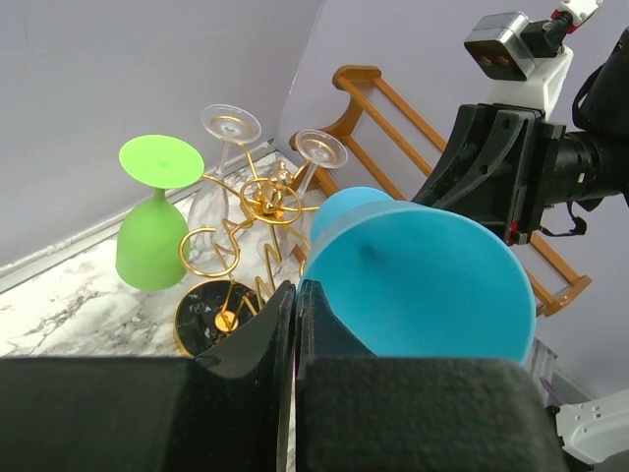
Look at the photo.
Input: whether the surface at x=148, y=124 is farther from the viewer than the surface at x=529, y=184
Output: Yes
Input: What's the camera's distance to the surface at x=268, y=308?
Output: About 11 centimetres
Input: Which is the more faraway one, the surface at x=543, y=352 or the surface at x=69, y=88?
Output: The surface at x=543, y=352
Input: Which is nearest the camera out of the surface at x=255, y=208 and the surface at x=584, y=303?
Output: The surface at x=255, y=208
